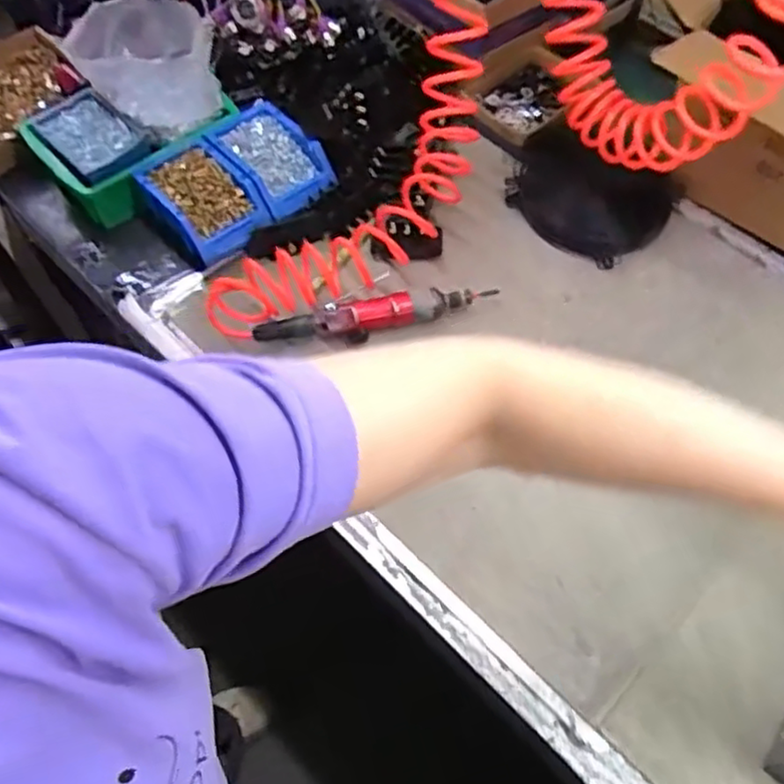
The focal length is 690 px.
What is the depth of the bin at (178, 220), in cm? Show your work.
Endpoints: (163, 147), (241, 251)
Actual size ≈ 16.9 cm
Size in the image = √((241 − 163)² + (251 − 147)²) = 130 px
Depth = focal length × actual size ÷ size in the image = 690 × 16.9 ÷ 130 = 89.7 cm
